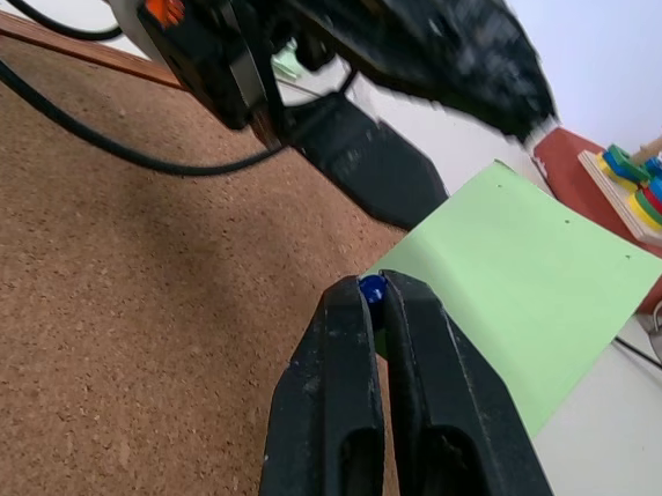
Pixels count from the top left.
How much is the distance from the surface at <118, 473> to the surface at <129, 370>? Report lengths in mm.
35
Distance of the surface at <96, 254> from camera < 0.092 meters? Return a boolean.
False
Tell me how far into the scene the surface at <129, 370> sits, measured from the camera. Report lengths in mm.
168
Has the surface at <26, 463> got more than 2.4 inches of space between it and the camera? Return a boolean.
True
